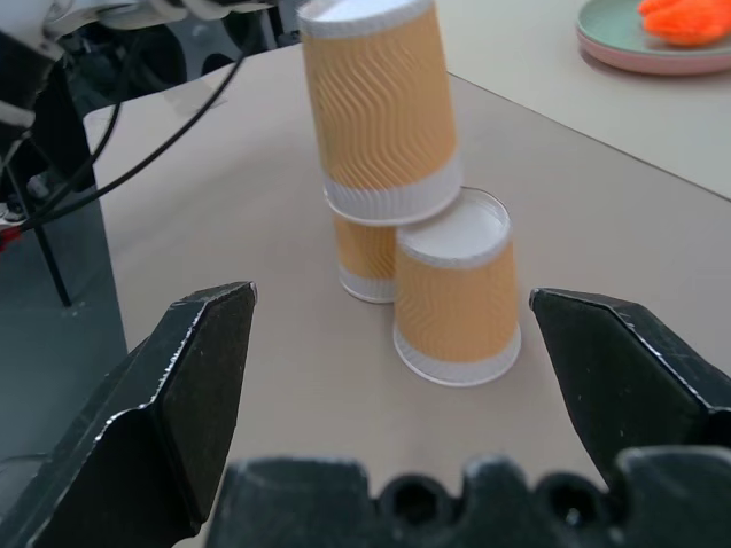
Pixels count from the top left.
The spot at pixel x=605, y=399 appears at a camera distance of 7.6 cm.
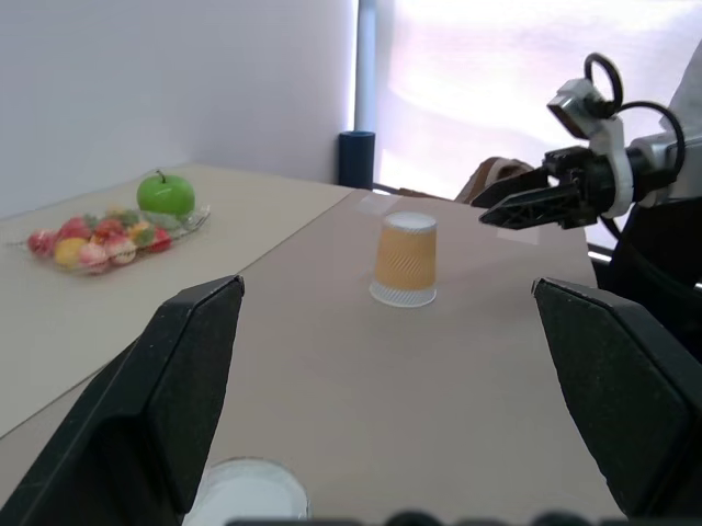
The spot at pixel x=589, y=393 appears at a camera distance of 7.9 cm.
